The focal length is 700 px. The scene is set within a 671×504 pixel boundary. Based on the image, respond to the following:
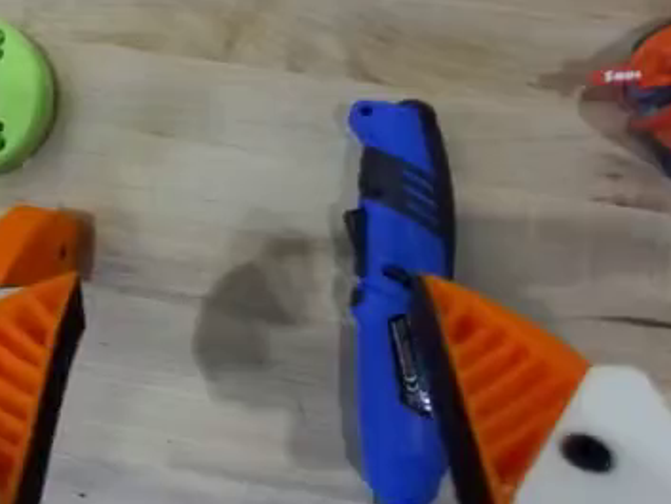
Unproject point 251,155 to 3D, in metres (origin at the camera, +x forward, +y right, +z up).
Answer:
(0.381, -0.047, 0.053)

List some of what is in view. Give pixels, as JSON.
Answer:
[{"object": "blue screwdriver", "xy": [400, 295]}]

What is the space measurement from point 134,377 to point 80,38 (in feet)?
0.63

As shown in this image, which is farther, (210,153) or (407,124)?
(210,153)

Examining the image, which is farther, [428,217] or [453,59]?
[453,59]

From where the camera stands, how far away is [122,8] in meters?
0.38

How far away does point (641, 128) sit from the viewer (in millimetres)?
363

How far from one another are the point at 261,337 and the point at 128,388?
80 millimetres

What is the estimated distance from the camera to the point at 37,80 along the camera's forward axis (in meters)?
0.36

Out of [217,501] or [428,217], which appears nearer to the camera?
[428,217]

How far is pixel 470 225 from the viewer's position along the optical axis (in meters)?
0.39

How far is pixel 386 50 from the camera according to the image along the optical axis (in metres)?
0.39

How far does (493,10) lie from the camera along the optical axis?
1.271ft

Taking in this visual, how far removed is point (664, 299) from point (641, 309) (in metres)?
0.01

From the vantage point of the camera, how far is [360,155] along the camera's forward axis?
384mm

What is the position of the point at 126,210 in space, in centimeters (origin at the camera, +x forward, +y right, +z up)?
(37.8, -11.7, 2.4)

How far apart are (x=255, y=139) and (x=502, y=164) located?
133 millimetres

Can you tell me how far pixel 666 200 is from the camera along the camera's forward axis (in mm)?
389
